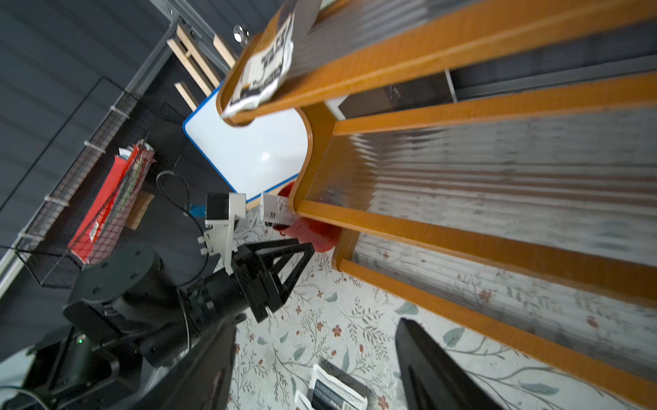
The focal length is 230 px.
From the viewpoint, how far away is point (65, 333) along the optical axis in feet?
0.718

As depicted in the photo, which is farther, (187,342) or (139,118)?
(139,118)

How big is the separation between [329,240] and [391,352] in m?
0.190

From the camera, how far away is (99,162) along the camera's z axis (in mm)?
512

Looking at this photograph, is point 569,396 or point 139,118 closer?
point 569,396

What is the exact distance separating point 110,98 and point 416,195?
681 millimetres

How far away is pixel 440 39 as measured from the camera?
94 millimetres

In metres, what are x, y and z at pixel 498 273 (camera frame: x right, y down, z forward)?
(0.221, 0.083, 0.282)

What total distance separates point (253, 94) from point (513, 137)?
0.373 metres

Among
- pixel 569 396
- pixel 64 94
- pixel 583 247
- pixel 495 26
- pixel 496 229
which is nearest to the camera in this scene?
pixel 495 26

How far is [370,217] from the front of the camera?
241mm

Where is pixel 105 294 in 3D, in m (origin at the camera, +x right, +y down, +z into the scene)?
(-0.163, 0.067, 0.177)

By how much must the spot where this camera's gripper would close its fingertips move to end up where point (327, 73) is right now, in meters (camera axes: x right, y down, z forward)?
(0.005, -0.125, 0.049)

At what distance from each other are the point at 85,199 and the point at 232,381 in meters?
0.484

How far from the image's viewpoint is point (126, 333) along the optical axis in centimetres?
20.8

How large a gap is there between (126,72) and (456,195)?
2.416 feet

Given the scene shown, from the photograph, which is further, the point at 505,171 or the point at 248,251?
the point at 505,171

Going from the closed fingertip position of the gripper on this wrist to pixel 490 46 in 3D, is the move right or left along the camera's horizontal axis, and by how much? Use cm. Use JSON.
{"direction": "right", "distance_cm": 6.1}

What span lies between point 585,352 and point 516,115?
0.222 metres

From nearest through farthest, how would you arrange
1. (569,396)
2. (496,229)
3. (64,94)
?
1. (569,396)
2. (496,229)
3. (64,94)

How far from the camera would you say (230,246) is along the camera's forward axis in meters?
0.263

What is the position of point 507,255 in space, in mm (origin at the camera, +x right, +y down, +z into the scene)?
(132, 35, 160)

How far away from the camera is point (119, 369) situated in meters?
0.207

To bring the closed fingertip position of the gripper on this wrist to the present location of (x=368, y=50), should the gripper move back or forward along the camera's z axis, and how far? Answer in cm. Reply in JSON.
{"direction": "forward", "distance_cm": 3.1}

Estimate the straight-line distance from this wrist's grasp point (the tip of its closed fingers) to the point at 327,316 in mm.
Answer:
332

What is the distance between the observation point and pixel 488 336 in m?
0.252

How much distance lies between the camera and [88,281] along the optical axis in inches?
7.32
